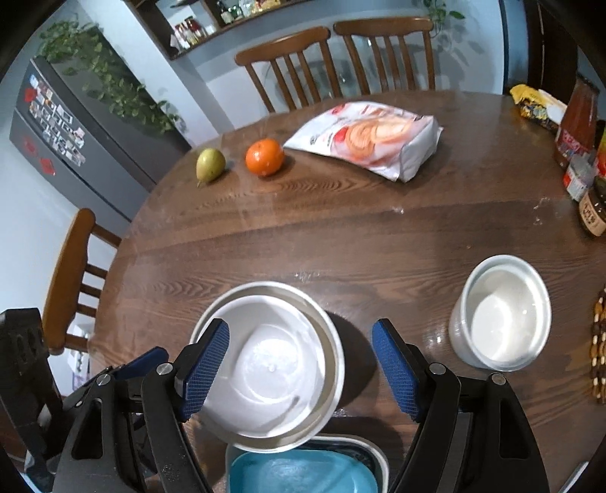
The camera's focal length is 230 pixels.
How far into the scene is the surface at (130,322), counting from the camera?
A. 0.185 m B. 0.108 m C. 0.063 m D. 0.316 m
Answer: D
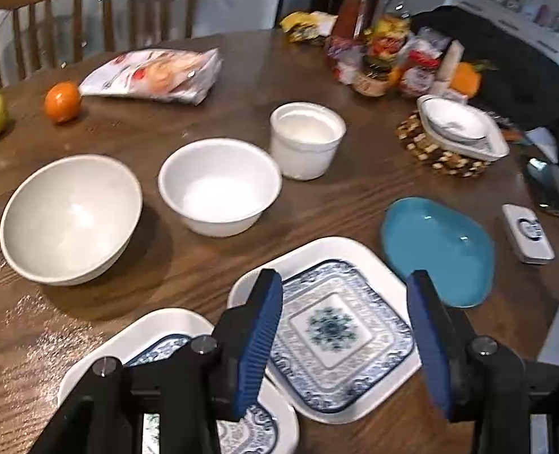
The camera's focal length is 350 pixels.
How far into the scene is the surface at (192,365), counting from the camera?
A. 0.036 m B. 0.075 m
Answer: B
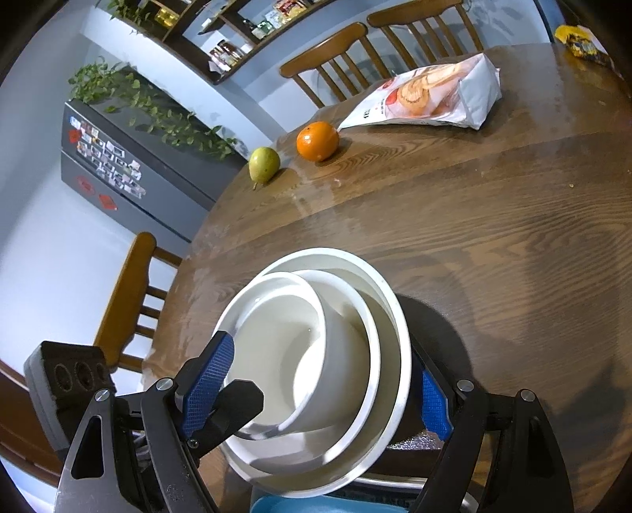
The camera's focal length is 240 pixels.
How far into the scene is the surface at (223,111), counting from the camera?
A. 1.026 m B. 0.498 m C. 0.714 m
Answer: A
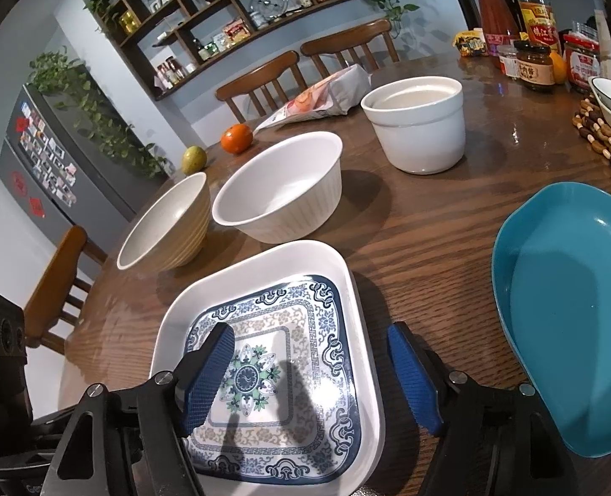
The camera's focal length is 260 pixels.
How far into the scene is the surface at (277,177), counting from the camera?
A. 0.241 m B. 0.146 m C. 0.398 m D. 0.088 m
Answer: A
